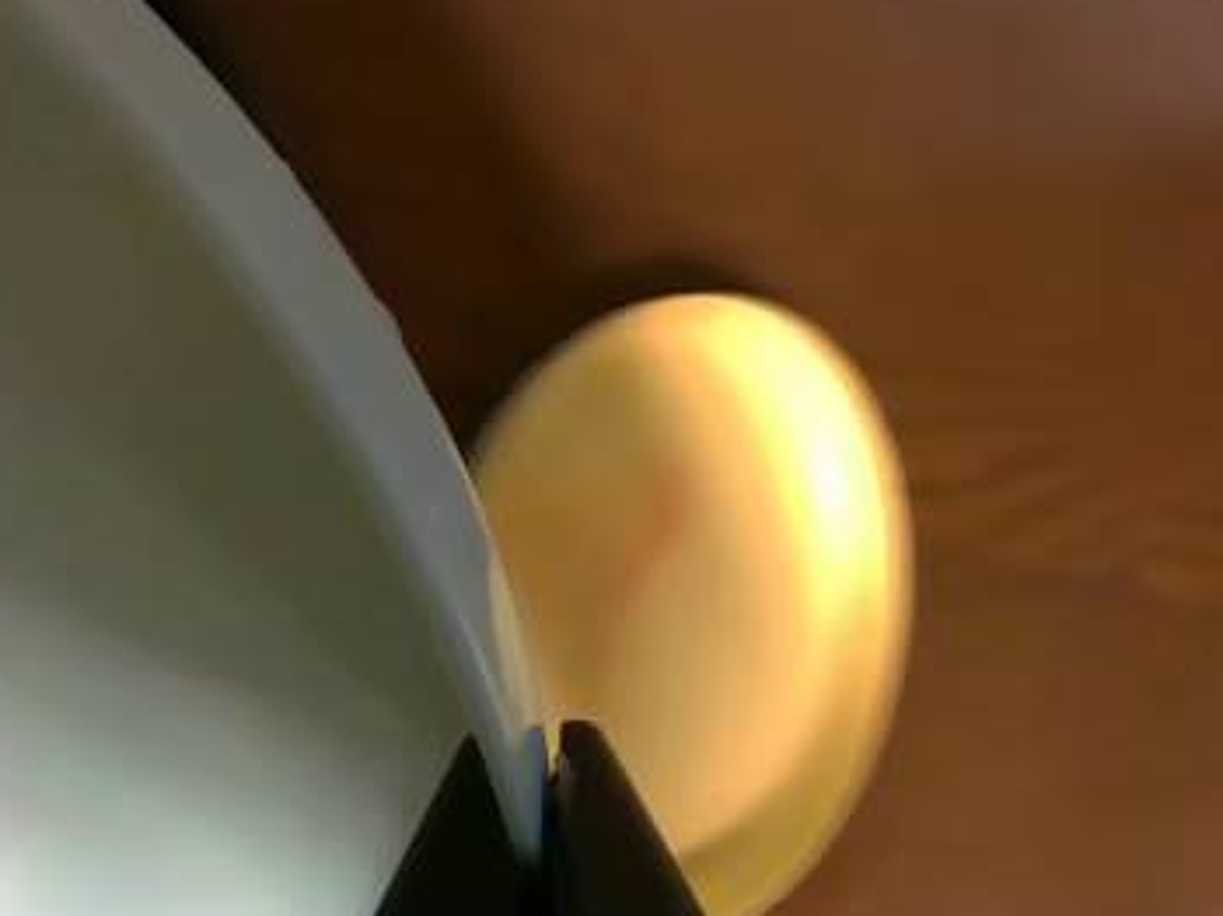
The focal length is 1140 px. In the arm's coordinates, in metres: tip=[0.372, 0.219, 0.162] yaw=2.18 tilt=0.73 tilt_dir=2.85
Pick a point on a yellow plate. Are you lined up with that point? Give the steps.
Yellow plate: at (690, 473)
Where the gripper would land if it went straight down: (33, 570)
Gap right in the image ≈ 0.182 m
Gap up in the image ≈ 0.016 m
Image right, in the arm's axes = (cos(yaw), sin(yaw)) = (cos(2.18), sin(2.18)) = (-0.572, 0.820)
Image up, in the arm's axes = (-sin(yaw), cos(yaw)) = (-0.820, -0.572)
Move = gap right × image right + gap up × image up = 0.182 × (-0.572, 0.820) + 0.016 × (-0.820, -0.572) = (-0.117, 0.140) m
Goal = tip + move = (0.372, 0.219) + (-0.117, 0.140) = (0.255, 0.359) m
Distance to move = √((-0.117)² + 0.140²) = 0.182 m
Lined up (within 0.02 m)? 0.182 ≥ 0.02, so no
